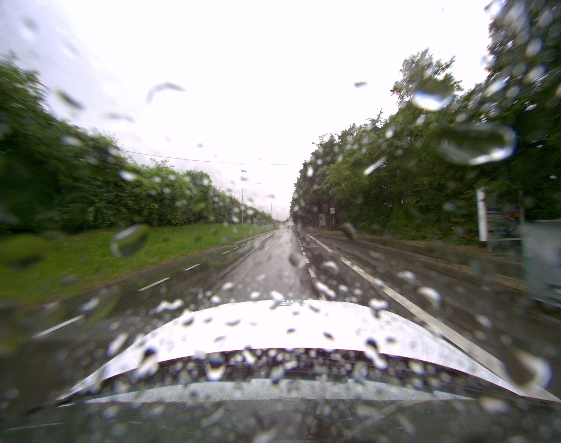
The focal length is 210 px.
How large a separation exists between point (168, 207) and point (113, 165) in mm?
4230

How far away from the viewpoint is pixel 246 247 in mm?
13128

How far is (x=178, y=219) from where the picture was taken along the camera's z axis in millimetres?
13932

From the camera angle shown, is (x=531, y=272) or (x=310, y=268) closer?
(x=531, y=272)

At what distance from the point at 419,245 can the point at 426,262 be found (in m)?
3.99

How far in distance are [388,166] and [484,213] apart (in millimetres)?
5941

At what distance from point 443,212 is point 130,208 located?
15.1 meters

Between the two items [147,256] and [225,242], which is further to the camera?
[225,242]

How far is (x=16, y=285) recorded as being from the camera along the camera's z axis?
4370 mm

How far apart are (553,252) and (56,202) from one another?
37.0 feet

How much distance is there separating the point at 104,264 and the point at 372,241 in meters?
13.1

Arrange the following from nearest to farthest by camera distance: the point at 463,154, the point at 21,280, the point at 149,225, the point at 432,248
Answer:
the point at 21,280 < the point at 463,154 < the point at 432,248 < the point at 149,225

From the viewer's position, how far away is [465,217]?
9.43 m

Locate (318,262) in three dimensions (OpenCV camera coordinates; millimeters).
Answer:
(1257, 1533, 7760)

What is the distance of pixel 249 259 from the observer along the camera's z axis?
8672mm

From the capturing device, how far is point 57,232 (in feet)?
22.2

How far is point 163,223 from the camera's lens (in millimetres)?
13336

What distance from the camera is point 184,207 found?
14.9 metres

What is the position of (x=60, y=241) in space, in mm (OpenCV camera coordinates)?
(-6937, 653, 6503)

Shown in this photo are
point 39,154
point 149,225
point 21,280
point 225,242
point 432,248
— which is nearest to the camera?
point 21,280

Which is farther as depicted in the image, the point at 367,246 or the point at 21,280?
the point at 367,246

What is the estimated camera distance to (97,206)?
790 cm

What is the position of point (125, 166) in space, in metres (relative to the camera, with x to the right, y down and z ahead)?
(-7.11, -2.39, 9.42)
